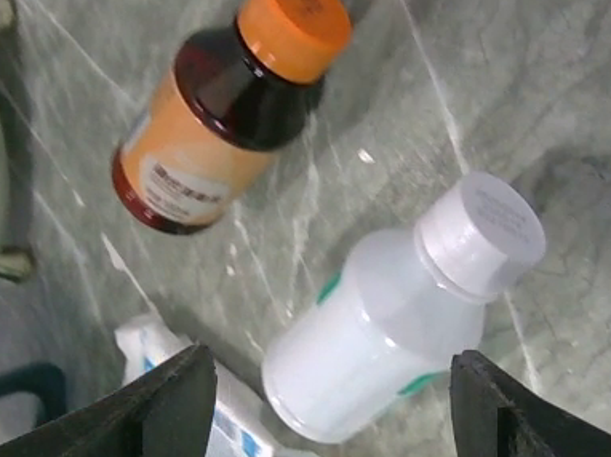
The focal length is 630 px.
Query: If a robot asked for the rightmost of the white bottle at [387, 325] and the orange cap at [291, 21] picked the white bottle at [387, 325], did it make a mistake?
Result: no
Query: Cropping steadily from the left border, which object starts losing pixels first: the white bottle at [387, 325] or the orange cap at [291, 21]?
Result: the orange cap
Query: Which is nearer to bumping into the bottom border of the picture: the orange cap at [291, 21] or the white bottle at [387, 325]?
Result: the white bottle
